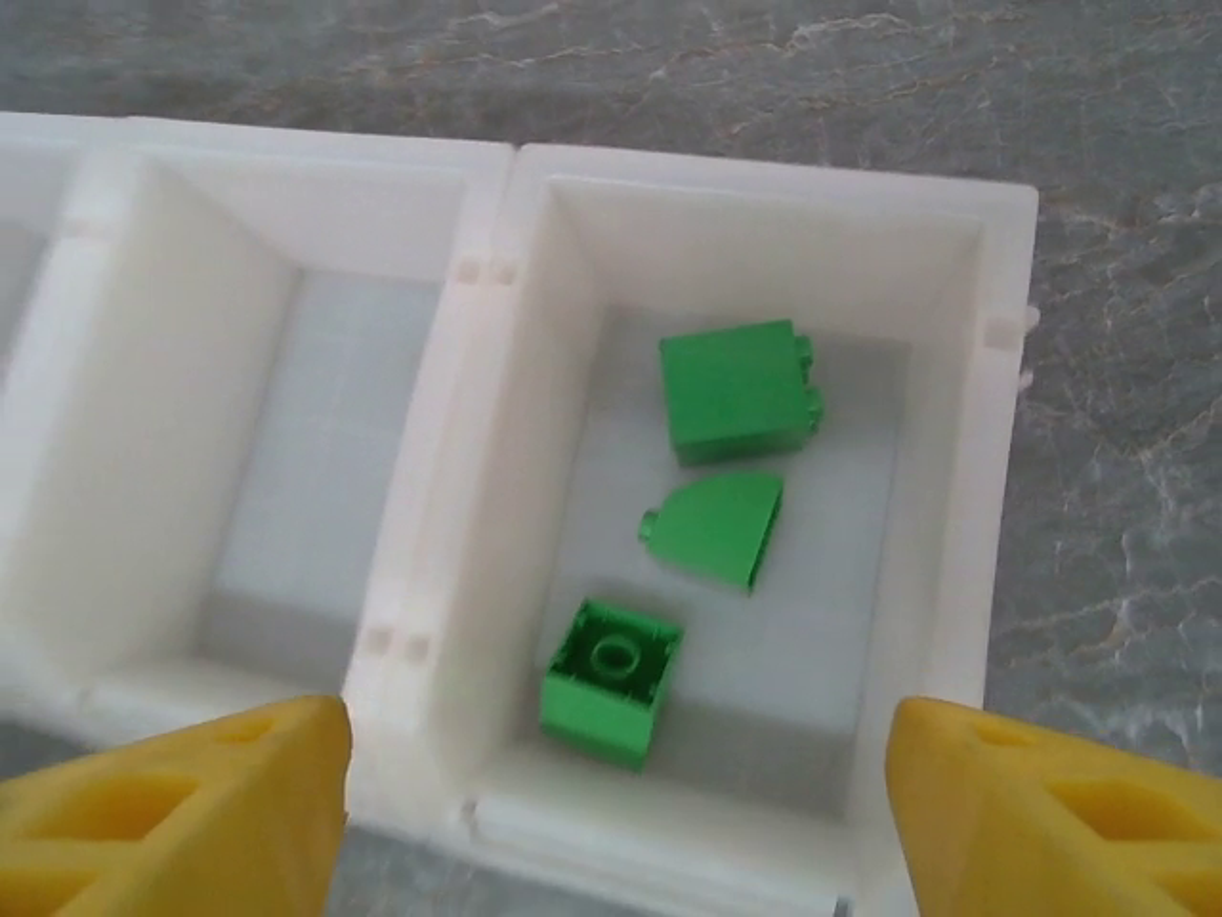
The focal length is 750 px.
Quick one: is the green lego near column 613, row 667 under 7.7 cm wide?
Yes
